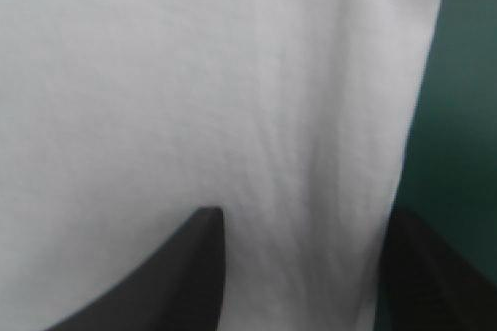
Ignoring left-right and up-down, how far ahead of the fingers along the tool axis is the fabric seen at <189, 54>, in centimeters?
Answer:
1.0
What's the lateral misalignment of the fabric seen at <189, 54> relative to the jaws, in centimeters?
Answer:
2.7 left
